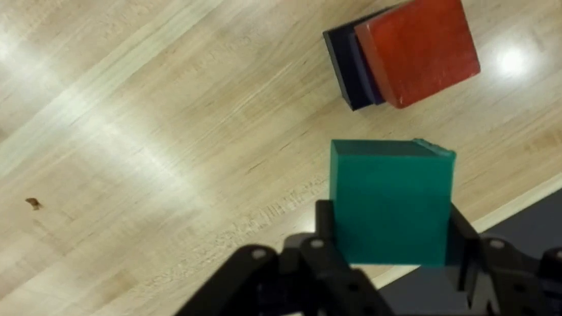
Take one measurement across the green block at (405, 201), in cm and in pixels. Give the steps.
True span ≈ 4.6 cm
Opposite edges: (331, 200), (450, 203)
Span in pixels = √((450 - 331)² + (203 - 200)²) = 119 px
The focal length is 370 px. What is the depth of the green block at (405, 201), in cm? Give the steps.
Depth = focal length × true span / span in pixels = 370 × 4.6 / 119 = 14.3 cm
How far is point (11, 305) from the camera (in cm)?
45.7
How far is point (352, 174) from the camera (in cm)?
14.2
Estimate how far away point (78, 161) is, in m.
0.393
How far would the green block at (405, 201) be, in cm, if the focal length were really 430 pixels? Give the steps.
Depth = focal length × true span / span in pixels = 430 × 4.6 / 119 = 16.6 cm
